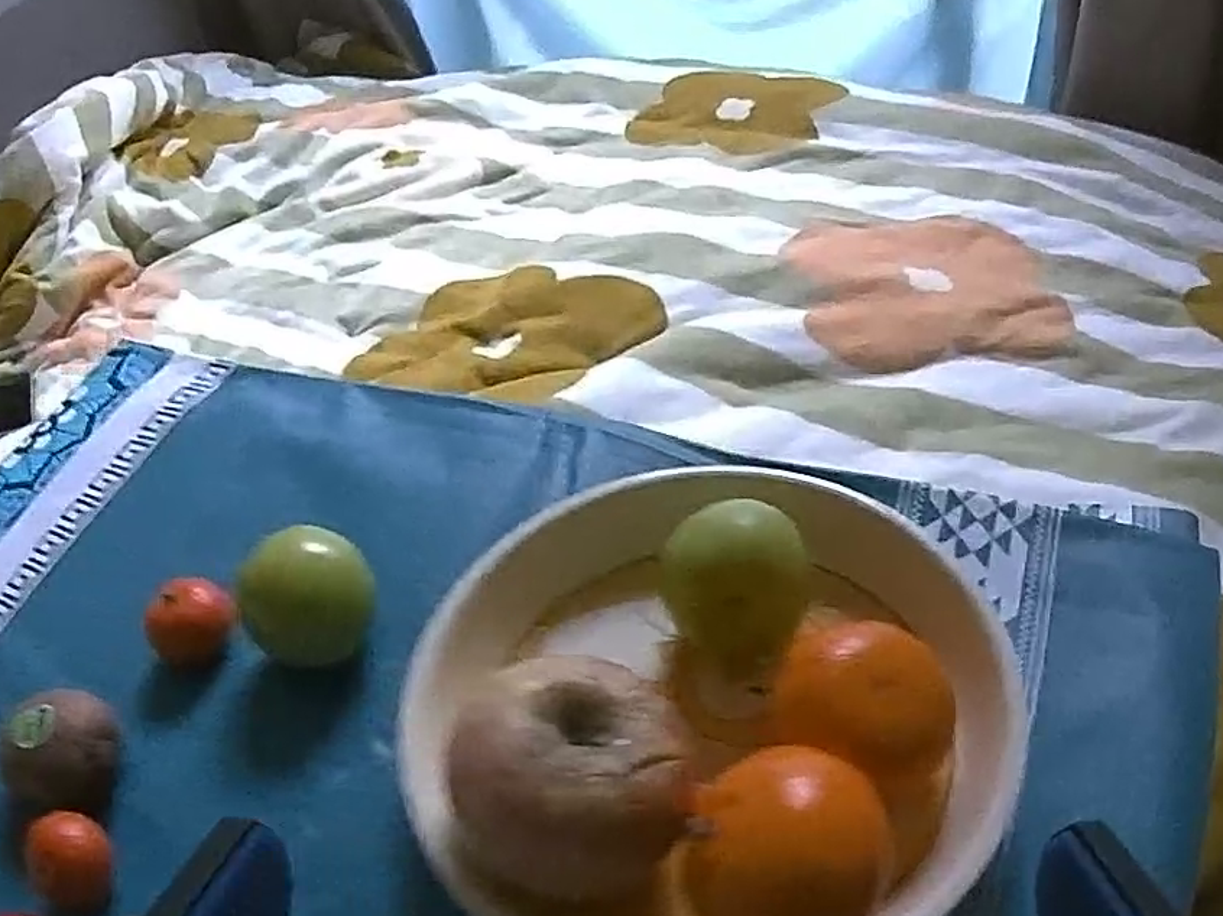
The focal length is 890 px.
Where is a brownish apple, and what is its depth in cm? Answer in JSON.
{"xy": [573, 775], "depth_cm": 22.2}
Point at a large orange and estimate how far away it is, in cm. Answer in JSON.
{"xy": [784, 853], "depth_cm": 20.7}
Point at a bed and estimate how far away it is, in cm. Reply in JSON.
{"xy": [800, 312], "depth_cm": 76.5}
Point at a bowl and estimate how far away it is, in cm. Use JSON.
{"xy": [988, 645], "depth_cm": 27.7}
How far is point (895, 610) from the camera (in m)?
0.32
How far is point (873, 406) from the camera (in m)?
0.69
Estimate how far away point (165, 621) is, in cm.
32.3
